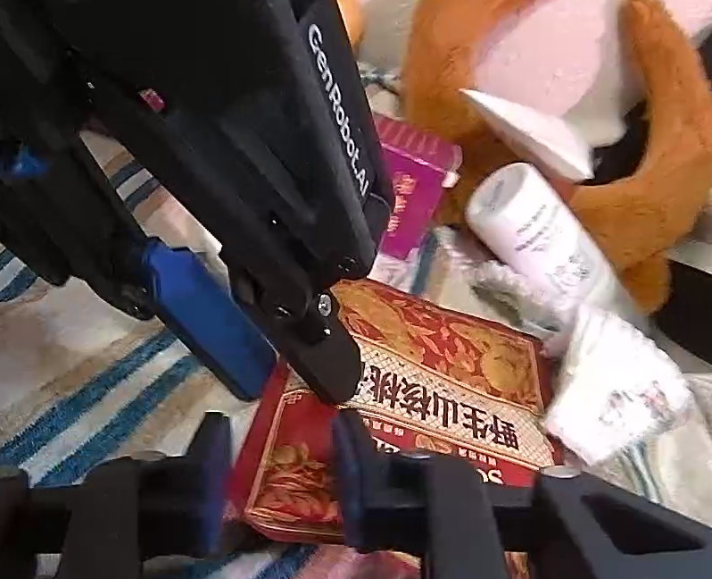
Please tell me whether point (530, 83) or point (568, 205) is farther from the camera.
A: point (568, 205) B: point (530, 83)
B: point (530, 83)
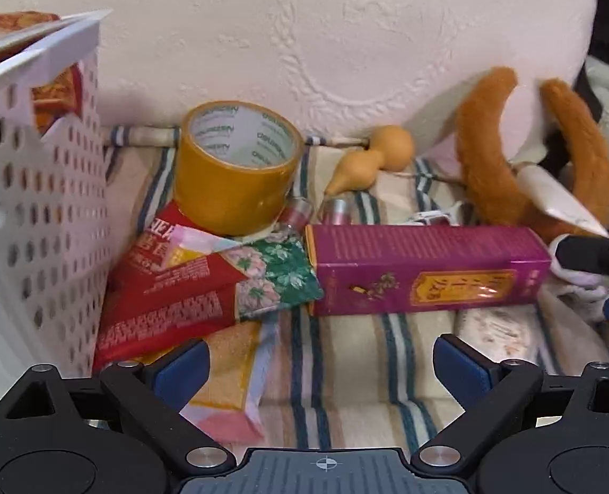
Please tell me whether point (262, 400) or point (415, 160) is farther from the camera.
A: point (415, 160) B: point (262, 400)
A: point (415, 160)
